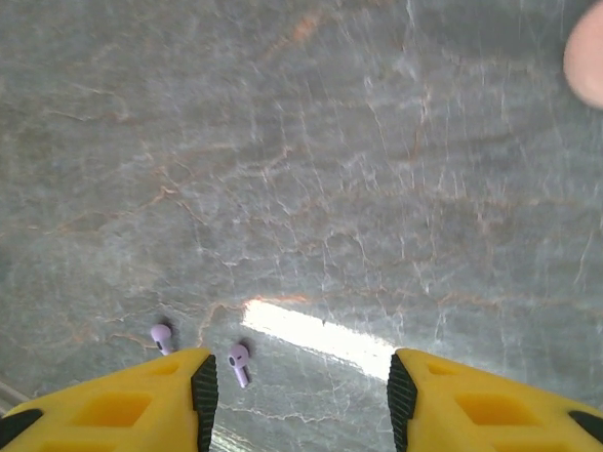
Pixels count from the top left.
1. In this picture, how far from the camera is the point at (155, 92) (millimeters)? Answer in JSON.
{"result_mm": 288}
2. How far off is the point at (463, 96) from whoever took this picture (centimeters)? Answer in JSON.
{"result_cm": 20.6}
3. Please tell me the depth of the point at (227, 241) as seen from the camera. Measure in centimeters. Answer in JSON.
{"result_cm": 28.1}
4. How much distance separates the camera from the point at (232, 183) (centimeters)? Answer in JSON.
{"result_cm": 27.2}
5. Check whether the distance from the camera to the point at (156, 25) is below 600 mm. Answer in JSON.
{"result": true}
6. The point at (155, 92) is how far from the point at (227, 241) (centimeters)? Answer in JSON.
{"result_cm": 12.1}
